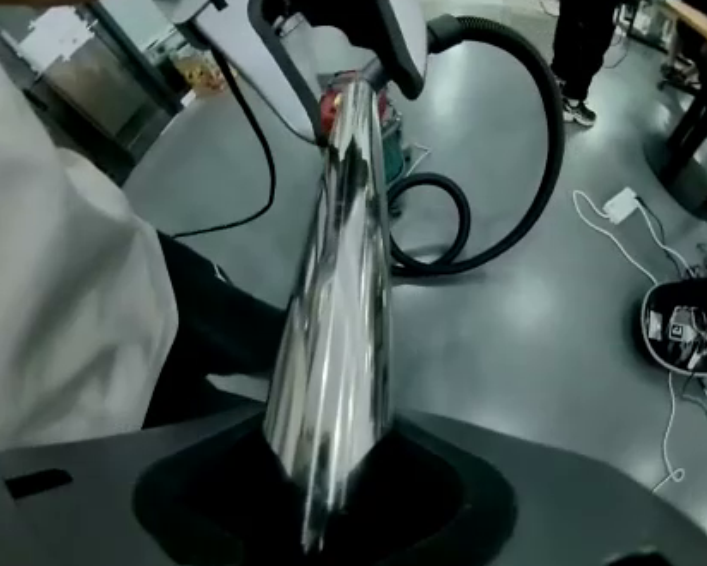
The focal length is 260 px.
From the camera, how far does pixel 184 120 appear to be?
1965 mm

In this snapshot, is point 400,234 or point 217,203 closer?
point 400,234

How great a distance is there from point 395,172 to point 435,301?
0.526m

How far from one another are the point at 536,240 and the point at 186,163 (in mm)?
2210

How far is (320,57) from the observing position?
1.849 metres

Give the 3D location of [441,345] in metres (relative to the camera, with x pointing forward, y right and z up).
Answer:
(0.842, 0.295, -0.207)

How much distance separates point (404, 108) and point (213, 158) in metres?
1.285

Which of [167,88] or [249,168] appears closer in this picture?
[249,168]

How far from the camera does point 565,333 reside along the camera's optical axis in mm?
766

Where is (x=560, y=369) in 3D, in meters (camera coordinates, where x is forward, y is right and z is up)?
(0.731, 0.687, -0.283)

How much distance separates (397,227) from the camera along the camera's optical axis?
3.416 feet

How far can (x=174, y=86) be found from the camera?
75.49 inches

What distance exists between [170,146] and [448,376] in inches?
103.68

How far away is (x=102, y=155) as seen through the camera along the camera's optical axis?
5.080ft

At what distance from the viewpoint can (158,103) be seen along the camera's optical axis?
185.4cm

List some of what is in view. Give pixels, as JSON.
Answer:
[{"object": "tube", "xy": [332, 313]}]

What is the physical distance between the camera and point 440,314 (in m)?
0.882

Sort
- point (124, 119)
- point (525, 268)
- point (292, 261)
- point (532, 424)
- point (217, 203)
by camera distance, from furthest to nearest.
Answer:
1. point (124, 119)
2. point (217, 203)
3. point (292, 261)
4. point (525, 268)
5. point (532, 424)
